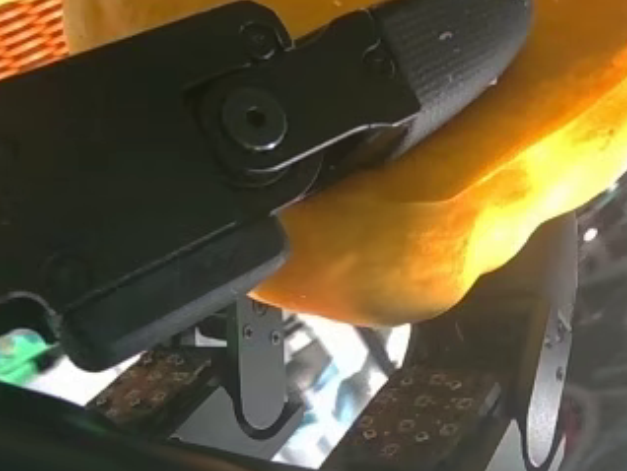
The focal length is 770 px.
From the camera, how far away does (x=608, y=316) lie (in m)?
5.64

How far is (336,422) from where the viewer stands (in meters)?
1.80

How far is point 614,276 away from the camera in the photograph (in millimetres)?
5657

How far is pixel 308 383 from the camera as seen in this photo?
1.56m

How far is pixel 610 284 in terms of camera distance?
5.67 m
